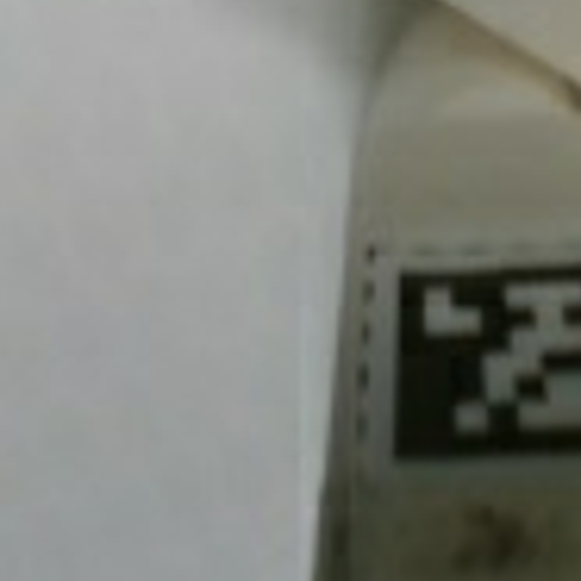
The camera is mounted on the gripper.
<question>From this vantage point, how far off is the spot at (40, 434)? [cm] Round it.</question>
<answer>It's about 16 cm away.</answer>
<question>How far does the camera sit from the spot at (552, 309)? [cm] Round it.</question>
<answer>I'd estimate 8 cm.</answer>
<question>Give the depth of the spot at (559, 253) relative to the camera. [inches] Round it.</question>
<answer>Roughly 3 in.</answer>
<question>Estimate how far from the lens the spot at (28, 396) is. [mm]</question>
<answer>154 mm.</answer>
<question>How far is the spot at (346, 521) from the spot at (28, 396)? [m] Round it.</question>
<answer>Approximately 0.09 m.</answer>
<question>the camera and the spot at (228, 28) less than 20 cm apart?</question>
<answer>yes</answer>
